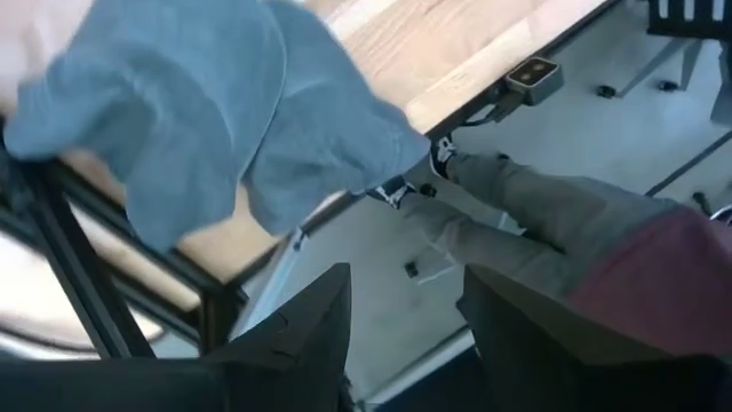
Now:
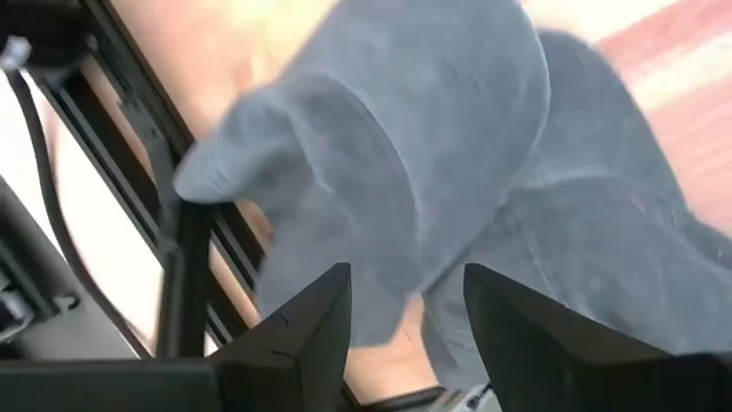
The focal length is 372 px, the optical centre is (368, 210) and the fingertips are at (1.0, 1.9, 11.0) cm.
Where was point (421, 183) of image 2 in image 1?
[223, 105]
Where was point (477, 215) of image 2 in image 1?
[263, 118]
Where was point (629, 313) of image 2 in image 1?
[352, 151]
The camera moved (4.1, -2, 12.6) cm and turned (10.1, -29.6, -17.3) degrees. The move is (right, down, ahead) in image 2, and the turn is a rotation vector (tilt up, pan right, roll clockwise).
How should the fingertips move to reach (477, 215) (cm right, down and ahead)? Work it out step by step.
Same point in image 1: (263, 118)
Lens distortion: small, but there's too little parallax to triangulate reliably
Depth by eye ≈ 18.2 cm
Right of the camera = (x - centre x) × depth / focal length = (477 - 368) × 18.2 / 372 = 5.3 cm
Down from the camera = (y - centre y) × depth / focal length = (215 - 210) × 18.2 / 372 = 0.2 cm
From the fingertips = (right, down, depth) - fingertips = (5.3, 0.2, 18.2) - (1.0, 1.9, 11.0) = (4.3, -1.7, 7.2) cm
Is that point where the fingertips would close? no
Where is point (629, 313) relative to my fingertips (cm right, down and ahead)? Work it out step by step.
Same point in image 1: (352, 151)
Lens distortion: small
With the camera's turn undone = (352, 151) rotated by (-10.1, 29.6, 17.3) degrees = (566, 244)
Disparity in y = 244 - 313 = -69 px
Pixels from centre = 244 - 210 = 34 px
Depth = (focal length × move down - pixels from centre × move ahead) / disparity = (372 × (-2) - 34 × 12.6) / (-69) = (-744 - 428.4) / (-69) = -1172.4 / (-69) = 17.0 cm
Right of the camera ≈ 12.1 cm
Down from the camera ≈ 4.8 cm
From the fingertips = (right, down, depth) - fingertips = (12.1, 4.8, 17.0) - (1.0, 1.9, 11.0) = (11.1, 2.9, 6.0) cm
Is that point where the fingertips would close? no
